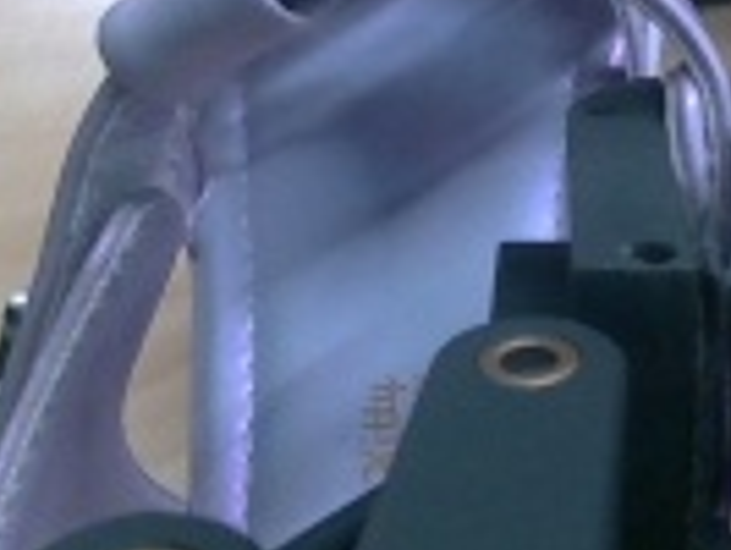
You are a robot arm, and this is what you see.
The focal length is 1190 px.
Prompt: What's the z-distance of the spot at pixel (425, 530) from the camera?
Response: 6.4 cm.

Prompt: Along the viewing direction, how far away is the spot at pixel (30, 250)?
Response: 24.6 cm.

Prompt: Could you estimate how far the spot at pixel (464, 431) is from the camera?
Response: 7.1 cm.

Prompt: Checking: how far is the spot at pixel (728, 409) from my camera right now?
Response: 9.1 cm.

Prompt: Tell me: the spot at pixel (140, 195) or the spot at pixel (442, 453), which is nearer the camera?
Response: The spot at pixel (442, 453).

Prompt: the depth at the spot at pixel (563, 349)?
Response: 7.9 cm.

